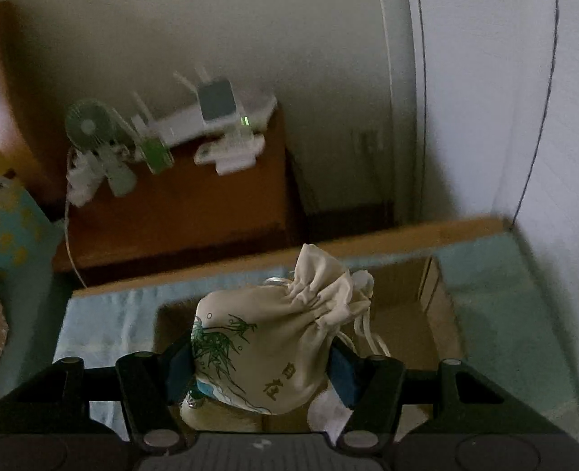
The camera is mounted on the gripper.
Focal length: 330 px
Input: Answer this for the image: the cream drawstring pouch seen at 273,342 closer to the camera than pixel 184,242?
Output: Yes.
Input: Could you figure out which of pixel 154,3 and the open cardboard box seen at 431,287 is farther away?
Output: pixel 154,3
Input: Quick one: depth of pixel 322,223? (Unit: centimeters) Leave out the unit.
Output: 105.2
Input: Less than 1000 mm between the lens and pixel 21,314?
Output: Yes.
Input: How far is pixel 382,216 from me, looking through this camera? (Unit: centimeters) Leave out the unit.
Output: 104.0
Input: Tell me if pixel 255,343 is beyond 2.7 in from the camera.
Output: Yes.
